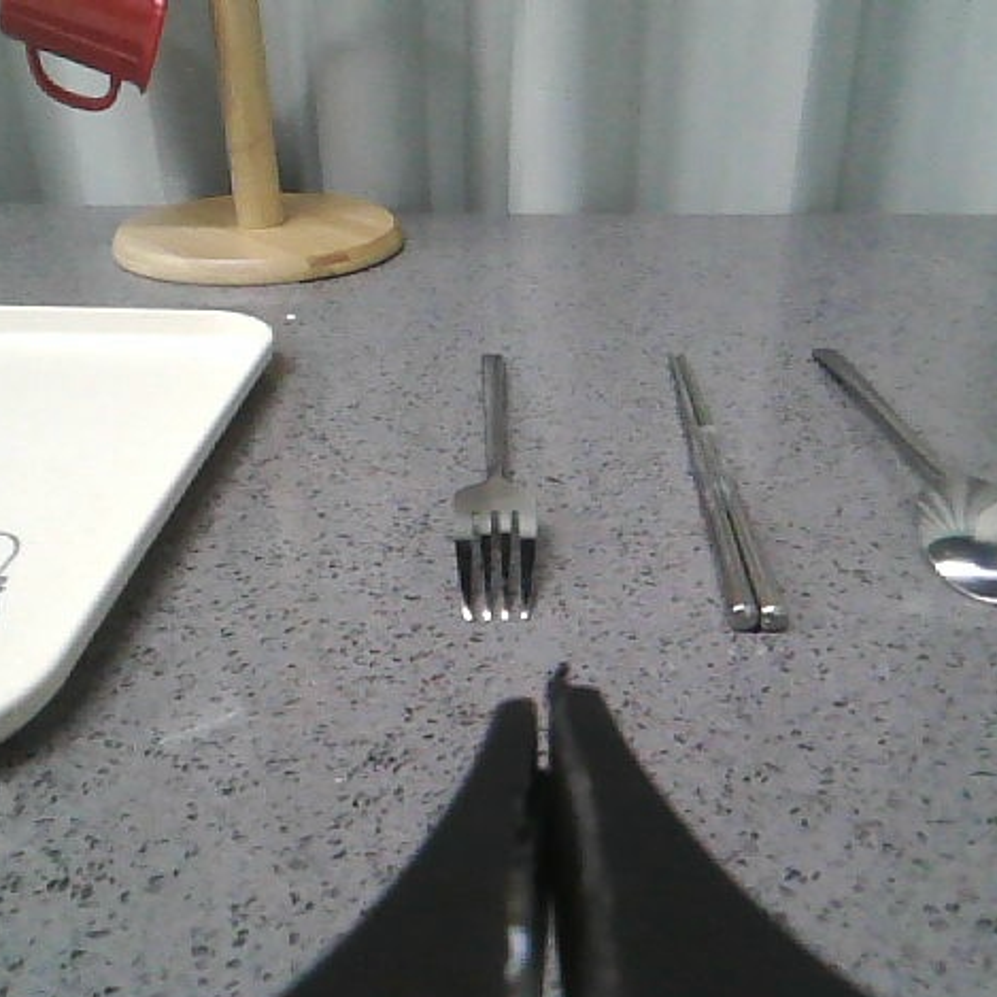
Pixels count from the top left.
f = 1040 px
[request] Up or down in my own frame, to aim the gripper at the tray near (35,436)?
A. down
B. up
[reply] A
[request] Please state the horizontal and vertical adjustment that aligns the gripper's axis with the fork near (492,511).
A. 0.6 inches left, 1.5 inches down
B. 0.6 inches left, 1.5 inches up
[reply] A
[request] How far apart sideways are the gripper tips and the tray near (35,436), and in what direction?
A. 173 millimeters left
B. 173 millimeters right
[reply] A
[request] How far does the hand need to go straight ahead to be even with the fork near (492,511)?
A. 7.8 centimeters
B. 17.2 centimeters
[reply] B
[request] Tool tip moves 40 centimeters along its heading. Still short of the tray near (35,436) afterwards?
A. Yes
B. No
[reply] B
